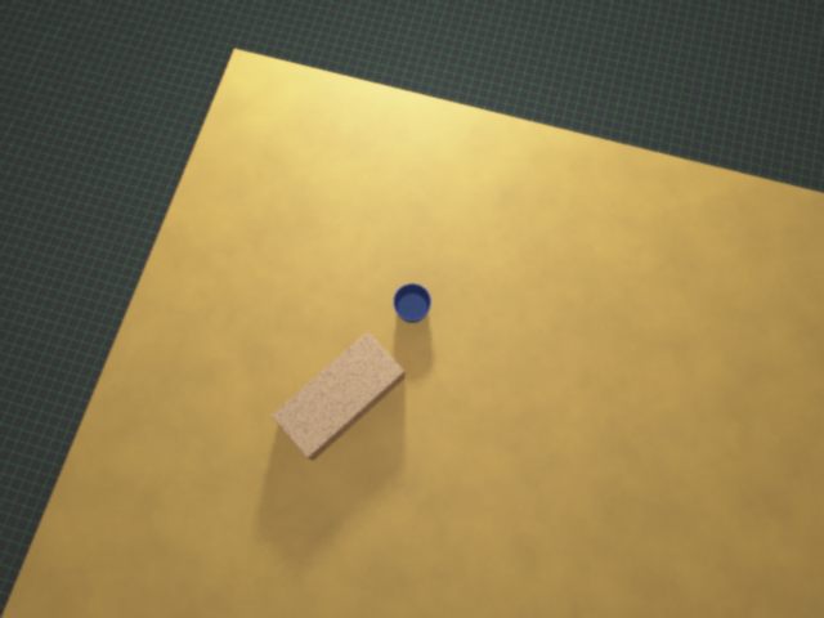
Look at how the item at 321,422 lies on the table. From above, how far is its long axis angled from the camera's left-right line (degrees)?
Roughly 42 deg
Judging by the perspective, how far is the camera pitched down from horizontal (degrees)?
Roughly 74 deg
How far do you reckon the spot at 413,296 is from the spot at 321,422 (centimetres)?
Roughly 19.2 cm
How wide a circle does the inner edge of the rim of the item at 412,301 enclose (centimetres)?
Roughly 4.3 cm
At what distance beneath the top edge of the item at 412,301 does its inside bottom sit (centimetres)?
Roughly 2.8 cm
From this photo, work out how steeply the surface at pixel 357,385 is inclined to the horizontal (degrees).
Roughly 0 deg
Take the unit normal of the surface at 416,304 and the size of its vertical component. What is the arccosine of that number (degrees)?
Roughly 1 deg
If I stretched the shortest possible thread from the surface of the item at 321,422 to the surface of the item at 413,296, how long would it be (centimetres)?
Roughly 4.1 cm
